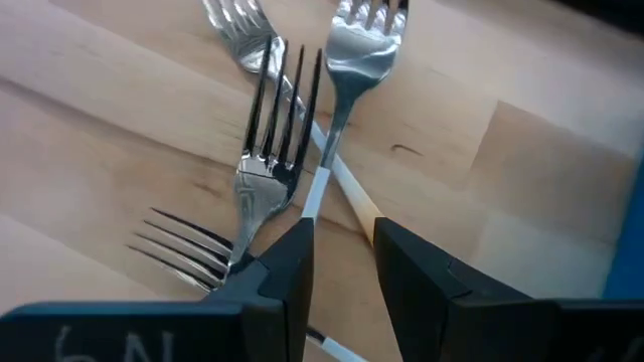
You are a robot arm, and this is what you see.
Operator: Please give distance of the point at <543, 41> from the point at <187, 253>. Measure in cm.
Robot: 18.0
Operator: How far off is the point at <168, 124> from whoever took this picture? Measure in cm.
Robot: 14.1
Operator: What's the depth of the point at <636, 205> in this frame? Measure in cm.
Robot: 12.8
